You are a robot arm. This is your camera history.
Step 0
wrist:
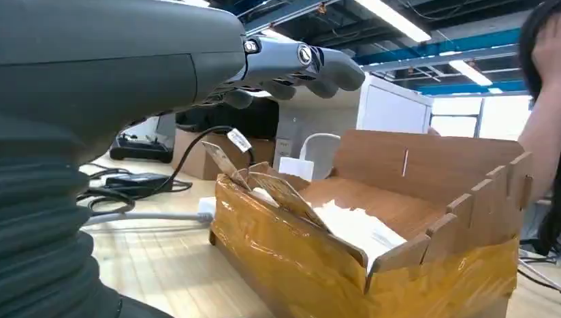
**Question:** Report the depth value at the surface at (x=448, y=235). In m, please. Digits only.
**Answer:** 0.148

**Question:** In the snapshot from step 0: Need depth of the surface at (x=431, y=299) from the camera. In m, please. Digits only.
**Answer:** 0.147

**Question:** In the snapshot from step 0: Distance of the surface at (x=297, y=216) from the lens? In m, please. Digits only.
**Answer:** 0.178

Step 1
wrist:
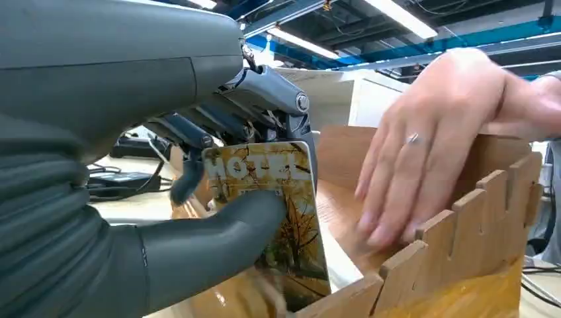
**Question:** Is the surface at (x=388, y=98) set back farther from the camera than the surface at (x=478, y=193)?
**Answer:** yes

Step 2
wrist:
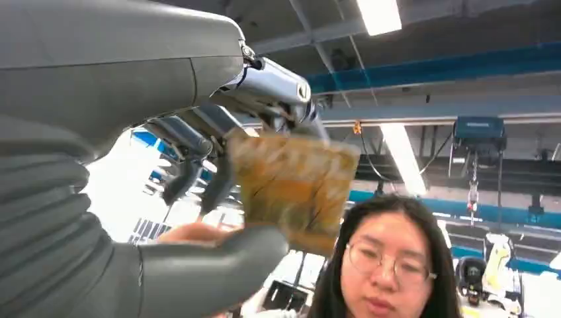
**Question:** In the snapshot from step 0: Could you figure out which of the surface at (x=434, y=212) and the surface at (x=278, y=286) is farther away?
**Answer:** surface at (x=434, y=212)

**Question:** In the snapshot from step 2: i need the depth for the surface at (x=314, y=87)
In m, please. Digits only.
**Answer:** 2.672

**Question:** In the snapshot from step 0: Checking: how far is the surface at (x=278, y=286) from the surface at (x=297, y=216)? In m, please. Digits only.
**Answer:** 0.050

